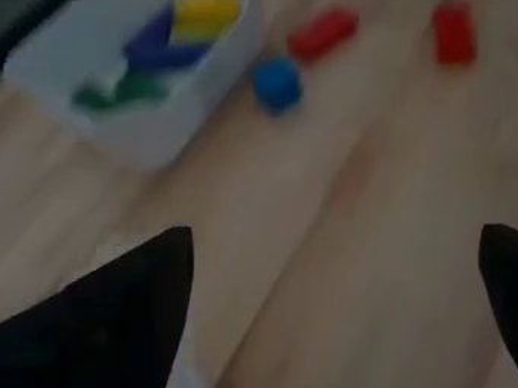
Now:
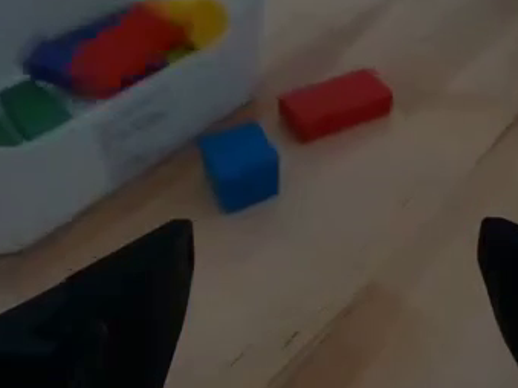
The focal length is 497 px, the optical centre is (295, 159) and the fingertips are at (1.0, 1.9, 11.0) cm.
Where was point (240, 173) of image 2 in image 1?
[277, 91]
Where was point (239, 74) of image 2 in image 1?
[257, 30]
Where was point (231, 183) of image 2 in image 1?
[273, 99]
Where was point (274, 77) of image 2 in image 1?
[277, 25]
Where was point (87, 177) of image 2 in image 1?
[193, 116]
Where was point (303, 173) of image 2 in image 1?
[313, 81]
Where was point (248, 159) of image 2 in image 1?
[280, 82]
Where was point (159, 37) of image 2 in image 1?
[201, 22]
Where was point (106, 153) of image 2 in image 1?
[201, 99]
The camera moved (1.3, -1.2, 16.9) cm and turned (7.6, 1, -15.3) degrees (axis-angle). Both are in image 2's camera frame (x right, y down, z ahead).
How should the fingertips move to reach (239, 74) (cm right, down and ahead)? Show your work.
Match in image 1: (257, 30)
Lens distortion: small
With the camera's turn undone = (257, 30) rotated by (-7.6, -1, 15.3) degrees = (275, 91)
Disparity in x = 275 − 239 = 36 px
Pixels from centre = 275 − 295 = -20 px
Depth = (focal length × move right − pixels from centre × move ahead) ÷ disparity = (497 × 1.3 − (-20) × 16.9) ÷ 36 = (646.1 − (-338)) ÷ 36 = 984.1 ÷ 36 = 27.3 cm
Right of the camera = (x − centre x) × depth ÷ focal length = (239 − 295) × 27.3 ÷ 497 = -3.1 cm
Down from the camera = (y − centre y) × depth ÷ focal length = (74 − 159) × 27.3 ÷ 497 = -4.7 cm
From the fingertips = (right, down, depth) − fingertips = (-3.1, -4.7, 27.3) − (1.0, 1.9, 11.0) = (-4.1, -6.6, 16.3) cm
Is that point where the fingertips would close? no
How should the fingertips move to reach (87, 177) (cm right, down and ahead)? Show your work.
Match in image 1: (193, 116)
Lens distortion: small
With the camera's turn undone = (193, 116) rotated by (-7.6, -1, 15.3) degrees = (191, 155)
Disparity in x = 191 − 87 = 104 px
Pixels from centre = 191 − 295 = -104 px
Depth = (focal length × move right − pixels from centre × move ahead) ÷ disparity = (497 × 1.3 − (-104) × 16.9) ÷ 104 = (646.1 − (-1757.6)) ÷ 104 = 2403.7 ÷ 104 = 23.1 cm
Right of the camera = (x − centre x) × depth ÷ focal length = (87 − 295) × 23.1 ÷ 497 = -9.7 cm
Down from the camera = (y − centre y) × depth ÷ focal length = (177 − 159) × 23.1 ÷ 497 = 0.8 cm
From the fingertips = (right, down, depth) − fingertips = (-9.7, 0.8, 23.1) − (1.0, 1.9, 11.0) = (-10.7, -1.1, 12.1) cm
Is that point where the fingertips would close? no
